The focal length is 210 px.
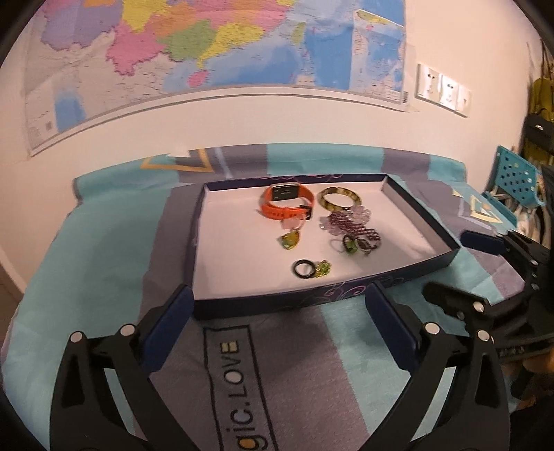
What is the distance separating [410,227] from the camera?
263 millimetres

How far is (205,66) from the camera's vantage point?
0.270m

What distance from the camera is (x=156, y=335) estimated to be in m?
0.066

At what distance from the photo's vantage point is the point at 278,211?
0.256 m

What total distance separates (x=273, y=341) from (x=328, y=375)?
0.168 feet

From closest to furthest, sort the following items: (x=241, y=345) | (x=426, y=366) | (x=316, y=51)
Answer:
(x=426, y=366)
(x=241, y=345)
(x=316, y=51)

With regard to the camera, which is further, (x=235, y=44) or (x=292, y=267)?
(x=235, y=44)

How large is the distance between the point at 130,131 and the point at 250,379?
16.81 inches

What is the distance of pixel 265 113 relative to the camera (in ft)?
1.129

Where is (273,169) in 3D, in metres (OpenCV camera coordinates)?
(-0.009, -0.100, 0.387)

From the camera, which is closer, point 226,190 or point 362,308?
point 362,308

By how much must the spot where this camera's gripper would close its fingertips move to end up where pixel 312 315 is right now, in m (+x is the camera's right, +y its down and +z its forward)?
(0.029, 0.043, 0.037)

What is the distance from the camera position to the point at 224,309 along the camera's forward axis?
0.152m

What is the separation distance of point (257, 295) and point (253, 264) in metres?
0.063

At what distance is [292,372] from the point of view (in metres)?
0.129

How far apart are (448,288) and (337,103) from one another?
1.205 ft

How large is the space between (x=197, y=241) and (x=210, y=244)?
23mm

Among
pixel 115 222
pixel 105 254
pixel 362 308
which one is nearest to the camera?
pixel 362 308

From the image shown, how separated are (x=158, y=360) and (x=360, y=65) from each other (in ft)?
1.570

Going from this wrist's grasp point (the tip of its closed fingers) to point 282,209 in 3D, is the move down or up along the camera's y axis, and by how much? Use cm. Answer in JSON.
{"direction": "up", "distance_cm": 5.3}

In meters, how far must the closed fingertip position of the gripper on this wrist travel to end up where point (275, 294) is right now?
0.024

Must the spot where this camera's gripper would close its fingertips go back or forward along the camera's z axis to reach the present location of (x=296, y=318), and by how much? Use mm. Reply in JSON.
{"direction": "forward", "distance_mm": 35}

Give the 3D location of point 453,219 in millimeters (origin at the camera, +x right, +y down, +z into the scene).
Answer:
(306, -8, 280)

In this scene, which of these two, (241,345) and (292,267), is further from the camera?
(292,267)

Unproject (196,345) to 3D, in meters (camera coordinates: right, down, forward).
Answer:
(-0.065, 0.095, 0.139)

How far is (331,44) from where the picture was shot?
0.274m

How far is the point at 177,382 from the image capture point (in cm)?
11.1
